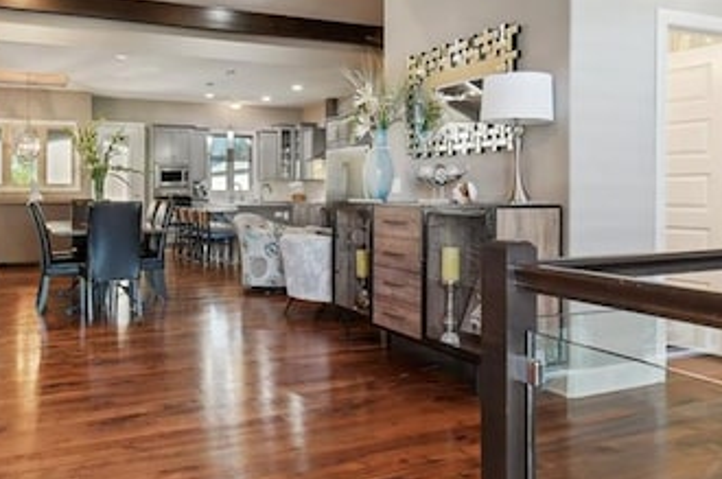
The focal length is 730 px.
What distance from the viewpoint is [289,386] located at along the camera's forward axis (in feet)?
13.1

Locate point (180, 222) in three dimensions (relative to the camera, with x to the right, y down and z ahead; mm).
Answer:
(-2886, -276, 11376)

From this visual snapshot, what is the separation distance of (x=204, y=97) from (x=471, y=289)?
989 centimetres

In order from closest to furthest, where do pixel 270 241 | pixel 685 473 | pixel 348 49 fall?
pixel 685 473 → pixel 270 241 → pixel 348 49

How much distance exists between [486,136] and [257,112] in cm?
1044

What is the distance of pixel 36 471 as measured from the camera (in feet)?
8.73

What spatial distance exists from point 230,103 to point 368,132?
357 inches

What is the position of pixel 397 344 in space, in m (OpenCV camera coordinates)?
(0.23, 0.71, 4.94)

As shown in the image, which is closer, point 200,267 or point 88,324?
point 88,324

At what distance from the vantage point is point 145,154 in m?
12.8

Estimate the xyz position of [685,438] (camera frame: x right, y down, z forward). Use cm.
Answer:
(113, 70, 262)

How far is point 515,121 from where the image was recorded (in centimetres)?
397

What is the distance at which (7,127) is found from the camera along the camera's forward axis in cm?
1104

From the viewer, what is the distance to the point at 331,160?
869cm

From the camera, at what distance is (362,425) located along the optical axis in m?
3.36

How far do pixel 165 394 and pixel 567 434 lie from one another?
2346 millimetres

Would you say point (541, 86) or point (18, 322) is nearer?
point (541, 86)

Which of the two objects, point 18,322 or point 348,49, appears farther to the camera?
point 348,49

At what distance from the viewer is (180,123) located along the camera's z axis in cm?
1338

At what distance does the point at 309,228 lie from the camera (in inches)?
255

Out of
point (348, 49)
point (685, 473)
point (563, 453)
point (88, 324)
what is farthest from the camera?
point (348, 49)

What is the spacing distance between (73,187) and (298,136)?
457 cm

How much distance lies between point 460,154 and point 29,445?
10.1 ft
